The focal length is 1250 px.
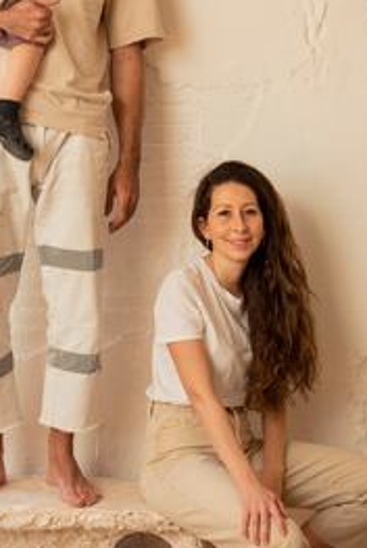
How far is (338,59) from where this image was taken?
3111 millimetres

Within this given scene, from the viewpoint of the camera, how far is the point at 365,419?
3.22 meters

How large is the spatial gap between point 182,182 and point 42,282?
44 centimetres

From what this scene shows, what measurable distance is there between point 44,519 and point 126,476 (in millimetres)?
427

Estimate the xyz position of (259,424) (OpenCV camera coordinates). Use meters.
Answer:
(0.19, 0.37, 3.13)

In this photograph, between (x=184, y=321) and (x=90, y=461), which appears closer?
(x=184, y=321)

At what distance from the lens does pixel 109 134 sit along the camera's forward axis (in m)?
3.12

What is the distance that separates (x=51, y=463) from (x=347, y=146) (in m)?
1.07

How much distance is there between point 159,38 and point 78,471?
1061mm

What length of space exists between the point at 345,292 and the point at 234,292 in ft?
1.37

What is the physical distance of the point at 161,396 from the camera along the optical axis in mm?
2848

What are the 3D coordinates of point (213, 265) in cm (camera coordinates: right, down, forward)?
(7, -2, 288)

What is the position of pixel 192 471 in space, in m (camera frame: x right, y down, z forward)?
(0.02, 0.43, 2.74)

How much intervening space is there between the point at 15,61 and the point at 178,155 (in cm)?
52

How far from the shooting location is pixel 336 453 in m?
2.94

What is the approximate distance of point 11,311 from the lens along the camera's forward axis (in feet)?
10.3

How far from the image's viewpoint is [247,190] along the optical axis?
2.84m

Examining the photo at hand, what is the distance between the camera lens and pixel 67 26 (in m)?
2.93

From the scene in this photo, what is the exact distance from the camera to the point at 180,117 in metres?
3.13
